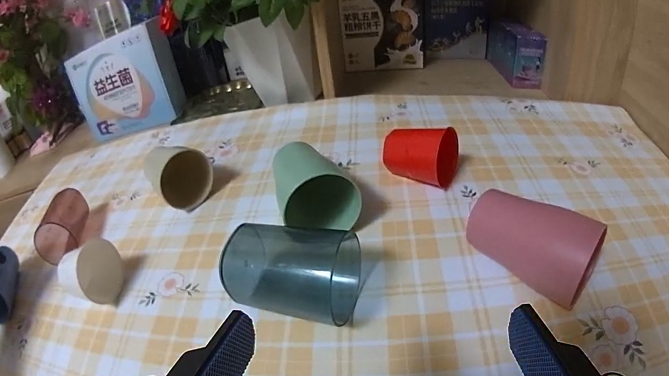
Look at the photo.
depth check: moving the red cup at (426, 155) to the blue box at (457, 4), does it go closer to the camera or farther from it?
farther
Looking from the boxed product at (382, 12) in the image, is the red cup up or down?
down
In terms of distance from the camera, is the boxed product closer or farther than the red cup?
farther
